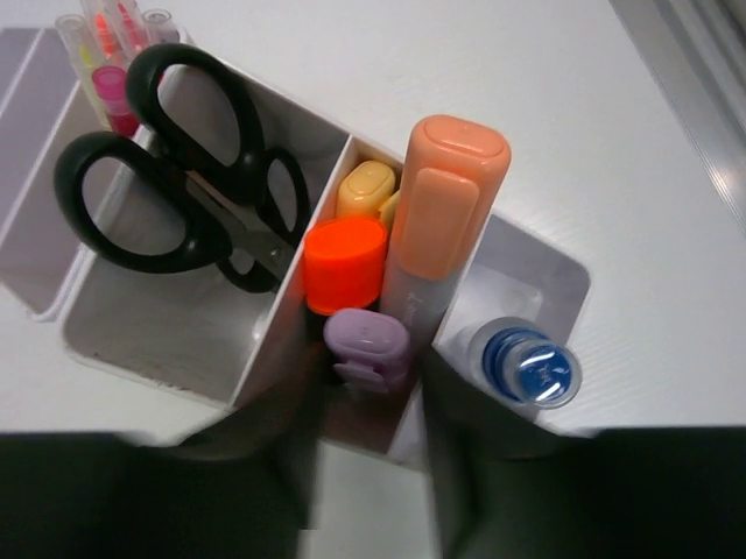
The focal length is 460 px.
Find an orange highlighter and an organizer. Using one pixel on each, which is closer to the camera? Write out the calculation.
Orange highlighter: pixel (457, 162), depth ≈ 9.4 cm
Organizer: pixel (192, 337), depth ≈ 18.3 cm
Compare the depths: 9.4 < 18.3
Closer to the camera: orange highlighter
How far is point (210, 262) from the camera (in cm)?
14.9
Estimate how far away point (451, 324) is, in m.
0.239
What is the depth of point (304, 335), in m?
0.161
